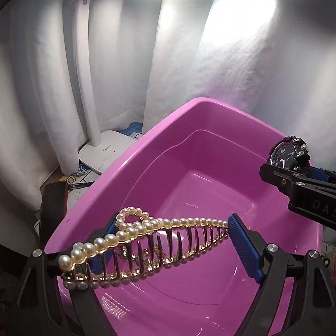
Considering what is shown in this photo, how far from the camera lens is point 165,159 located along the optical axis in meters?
0.242

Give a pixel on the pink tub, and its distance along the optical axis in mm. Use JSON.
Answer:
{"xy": [114, 186], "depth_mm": 149}

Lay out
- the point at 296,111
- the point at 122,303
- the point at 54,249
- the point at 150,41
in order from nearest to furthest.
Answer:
the point at 54,249
the point at 122,303
the point at 296,111
the point at 150,41

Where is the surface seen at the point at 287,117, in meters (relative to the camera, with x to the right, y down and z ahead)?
(0.253, -0.111, 0.255)

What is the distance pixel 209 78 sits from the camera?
24.3 centimetres

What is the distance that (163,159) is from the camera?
23.6 cm

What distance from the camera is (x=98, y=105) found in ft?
1.111

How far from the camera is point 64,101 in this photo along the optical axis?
0.791 ft

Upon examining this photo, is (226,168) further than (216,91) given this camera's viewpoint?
Yes

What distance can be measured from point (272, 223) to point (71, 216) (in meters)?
0.310

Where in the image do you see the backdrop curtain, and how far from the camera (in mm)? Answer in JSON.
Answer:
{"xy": [253, 77], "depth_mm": 202}

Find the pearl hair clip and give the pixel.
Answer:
[147, 243]

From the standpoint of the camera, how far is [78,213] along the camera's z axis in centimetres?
11.6

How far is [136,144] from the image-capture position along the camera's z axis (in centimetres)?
17.2

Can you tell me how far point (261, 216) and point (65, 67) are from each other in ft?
1.696

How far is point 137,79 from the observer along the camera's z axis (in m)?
0.396

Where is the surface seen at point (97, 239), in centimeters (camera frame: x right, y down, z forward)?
(-3.6, 3.6, 6.9)

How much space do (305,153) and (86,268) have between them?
18.9 cm

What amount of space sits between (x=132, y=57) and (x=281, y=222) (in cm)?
49.0
